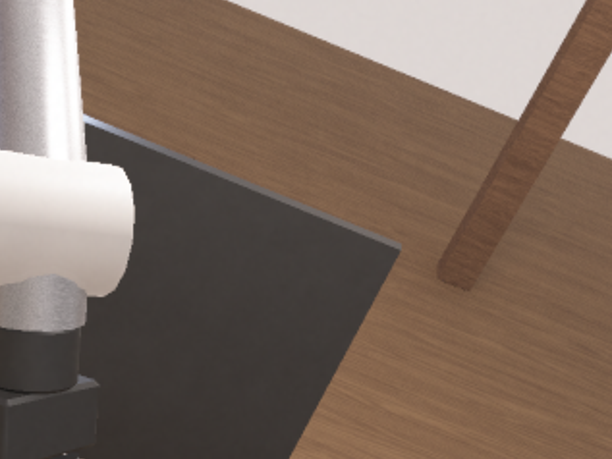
the spot at x=275, y=267 depth value: 161.8 cm.
depth offset the spot at x=99, y=147 relative to the spot at x=51, y=114: 75.3 cm.
the spot at x=10, y=58 camera depth: 82.7 cm.
sensor-to-spot at x=118, y=265 distance: 77.7 cm.
the spot at x=246, y=218 z distance from camera: 158.7 cm.
